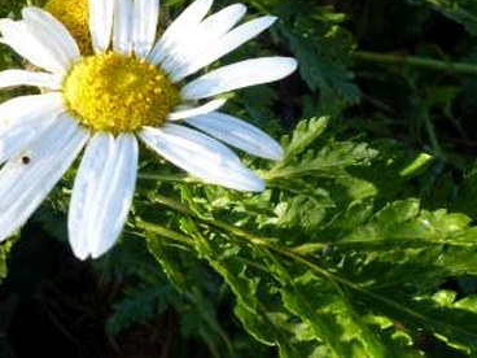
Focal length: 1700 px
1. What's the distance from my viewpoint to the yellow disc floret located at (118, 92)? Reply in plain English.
About 27.0 centimetres.
